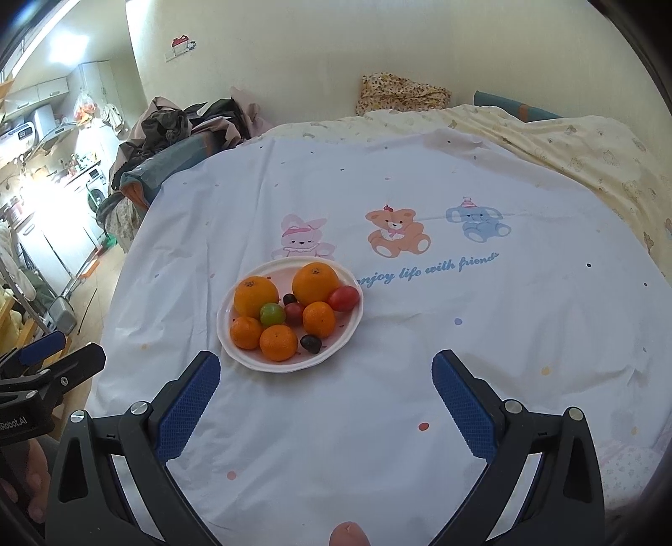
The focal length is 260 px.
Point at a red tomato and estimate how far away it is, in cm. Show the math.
Location: (344, 298)
Opposite edges: (334, 309), (355, 288)
Apparent size = sqrt((355 - 334)**2 + (309 - 288)**2) = 30 px
Actual size ~ 3.7 cm
Depth = focal length * actual size / apparent size = 260 * 3.7 / 30 = 32.1 cm
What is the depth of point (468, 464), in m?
0.16
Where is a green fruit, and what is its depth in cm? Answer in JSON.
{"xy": [273, 314], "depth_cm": 30.9}
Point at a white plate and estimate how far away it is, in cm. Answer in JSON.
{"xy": [236, 353], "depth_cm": 29.0}
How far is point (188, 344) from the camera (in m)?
0.31
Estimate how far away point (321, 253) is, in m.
0.43
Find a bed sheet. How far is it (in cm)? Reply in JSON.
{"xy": [419, 336], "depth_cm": 28.5}
